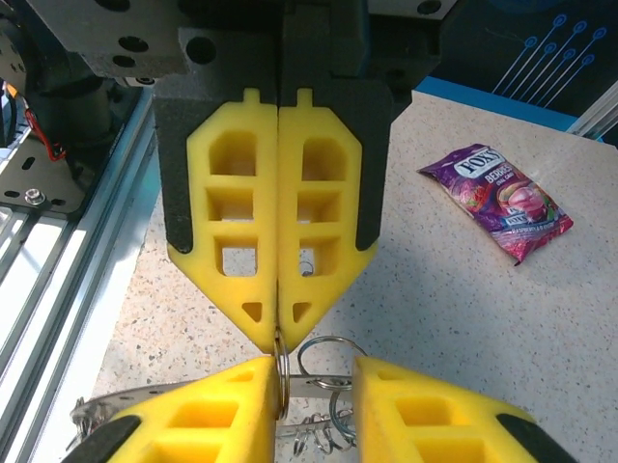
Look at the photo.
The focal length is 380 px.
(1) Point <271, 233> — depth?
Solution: 8.9 centimeters
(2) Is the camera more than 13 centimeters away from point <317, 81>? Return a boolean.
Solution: false
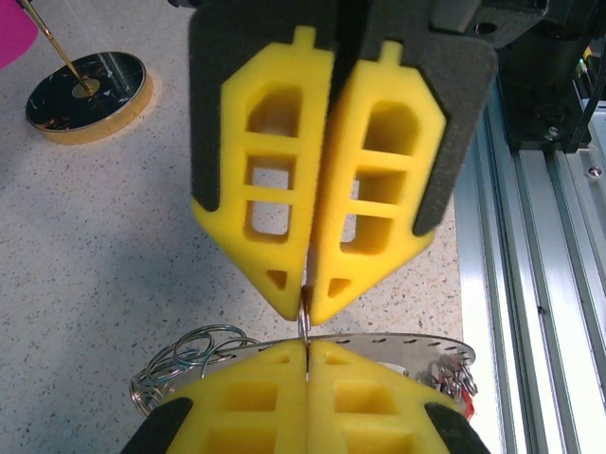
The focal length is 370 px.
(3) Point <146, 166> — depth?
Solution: 40.2 centimeters
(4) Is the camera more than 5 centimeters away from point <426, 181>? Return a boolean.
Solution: true
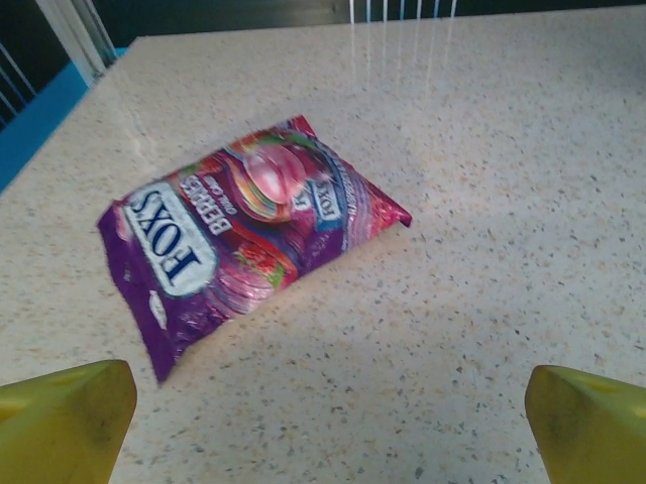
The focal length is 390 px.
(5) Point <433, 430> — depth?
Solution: 16.9 centimeters
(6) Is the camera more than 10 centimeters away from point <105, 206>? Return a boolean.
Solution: true
